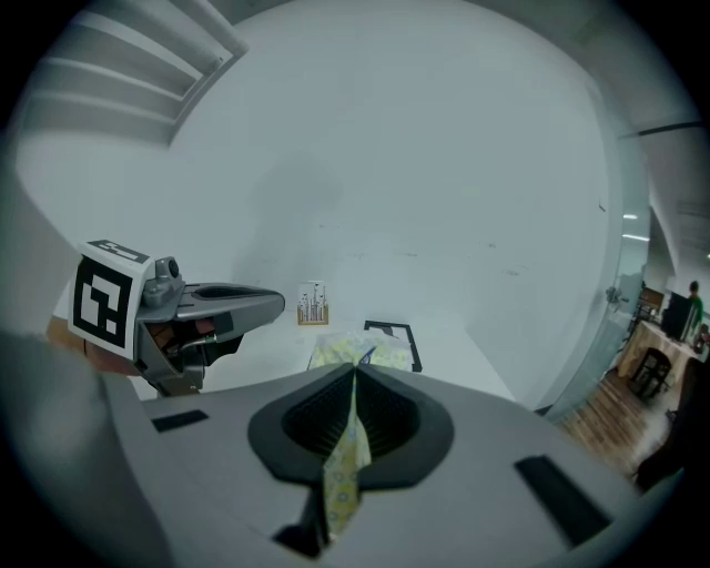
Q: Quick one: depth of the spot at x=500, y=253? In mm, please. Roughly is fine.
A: 438
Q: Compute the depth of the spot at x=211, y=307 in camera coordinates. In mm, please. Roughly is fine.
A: 113
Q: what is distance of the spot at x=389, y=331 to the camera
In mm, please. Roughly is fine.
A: 501
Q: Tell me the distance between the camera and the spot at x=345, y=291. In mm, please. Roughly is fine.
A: 537
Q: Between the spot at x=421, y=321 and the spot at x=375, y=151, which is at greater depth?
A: spot at x=421, y=321
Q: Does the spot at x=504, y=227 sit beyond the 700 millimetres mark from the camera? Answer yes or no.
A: No.
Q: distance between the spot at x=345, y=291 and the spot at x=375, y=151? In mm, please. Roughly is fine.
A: 437
